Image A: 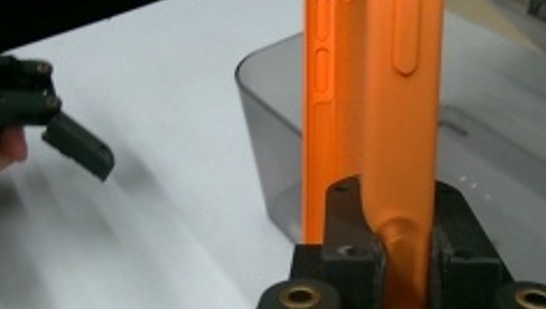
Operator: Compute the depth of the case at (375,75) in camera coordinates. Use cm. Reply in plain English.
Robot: The camera is separated from the case at (375,75) by 7.2cm.
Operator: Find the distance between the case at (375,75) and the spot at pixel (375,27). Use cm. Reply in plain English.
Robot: distance from the case at (375,75) to the spot at pixel (375,27) is roughly 0.7cm
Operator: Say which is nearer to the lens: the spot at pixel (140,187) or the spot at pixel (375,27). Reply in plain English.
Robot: From the camera's viewpoint, the closer of the spot at pixel (140,187) and the spot at pixel (375,27) is the spot at pixel (375,27).
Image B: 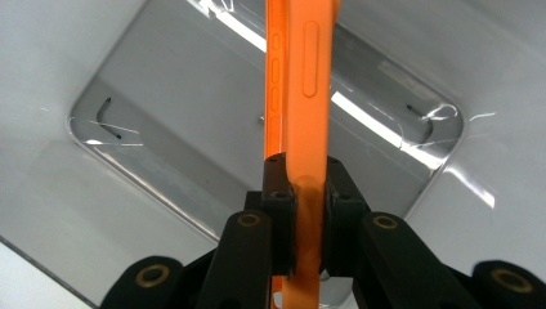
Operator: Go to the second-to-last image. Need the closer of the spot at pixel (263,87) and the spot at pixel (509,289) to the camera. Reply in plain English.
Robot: Between the spot at pixel (263,87) and the spot at pixel (509,289), the lens is nearest to the spot at pixel (509,289).
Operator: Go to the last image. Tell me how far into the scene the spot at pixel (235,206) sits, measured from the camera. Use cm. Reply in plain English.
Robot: The depth of the spot at pixel (235,206) is 18.4cm.
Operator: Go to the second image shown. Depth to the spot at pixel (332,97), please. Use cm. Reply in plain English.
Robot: The camera is separated from the spot at pixel (332,97) by 18.4cm.
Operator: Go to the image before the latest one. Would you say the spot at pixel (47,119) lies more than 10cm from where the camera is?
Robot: yes
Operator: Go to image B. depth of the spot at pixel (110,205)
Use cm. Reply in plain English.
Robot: The spot at pixel (110,205) appears at a camera distance of 18.9cm.
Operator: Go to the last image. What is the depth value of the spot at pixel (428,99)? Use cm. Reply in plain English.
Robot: Seen from the camera, the spot at pixel (428,99) lies at a depth of 18.1cm.
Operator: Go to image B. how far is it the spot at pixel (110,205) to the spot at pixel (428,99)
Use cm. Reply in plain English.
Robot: The Euclidean distance from the spot at pixel (110,205) to the spot at pixel (428,99) measures 22.3cm.
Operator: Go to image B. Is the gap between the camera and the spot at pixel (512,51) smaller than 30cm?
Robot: yes
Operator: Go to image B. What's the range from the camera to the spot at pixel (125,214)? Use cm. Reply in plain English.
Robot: The distance between the lens and the spot at pixel (125,214) is 18.8cm.
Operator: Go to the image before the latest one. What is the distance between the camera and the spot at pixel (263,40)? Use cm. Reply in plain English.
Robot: As far as I can tell, the spot at pixel (263,40) is 46.7cm from the camera.
